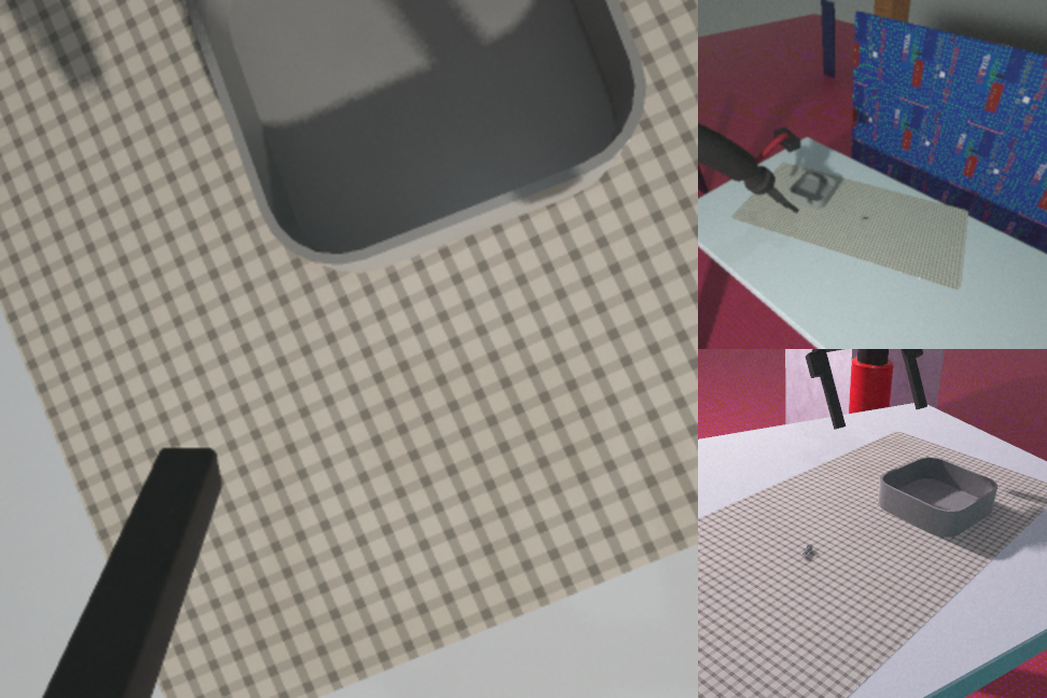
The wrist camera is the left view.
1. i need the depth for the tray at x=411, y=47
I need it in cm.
Looks like 22.7 cm.
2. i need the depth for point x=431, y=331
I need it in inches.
I'd say 9.1 in.
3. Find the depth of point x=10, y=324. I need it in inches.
Point x=10, y=324 sits about 10.4 in away.
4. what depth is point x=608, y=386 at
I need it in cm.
Somewhere near 22.1 cm.
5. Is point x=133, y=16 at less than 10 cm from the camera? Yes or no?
No
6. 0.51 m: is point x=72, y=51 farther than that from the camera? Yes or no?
No
